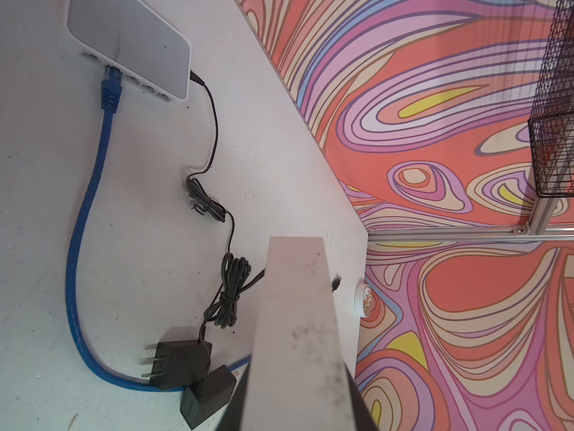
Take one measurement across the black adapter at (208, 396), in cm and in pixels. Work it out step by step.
Real size: about 3.9 cm
Endpoints: (197, 382), (218, 410)
Apparent size = sqrt((218 - 197)^2 + (410 - 382)^2) = 35 px
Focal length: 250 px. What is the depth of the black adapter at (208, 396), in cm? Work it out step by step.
Distance = focal length * real size / apparent size = 250 * 3.9 / 35 = 27.9 cm
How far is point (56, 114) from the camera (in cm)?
19.5
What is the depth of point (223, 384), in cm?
28.1
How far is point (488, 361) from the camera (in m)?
0.622
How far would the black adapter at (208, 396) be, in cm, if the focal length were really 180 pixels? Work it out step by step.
Distance = focal length * real size / apparent size = 180 * 3.9 / 35 = 20.1 cm
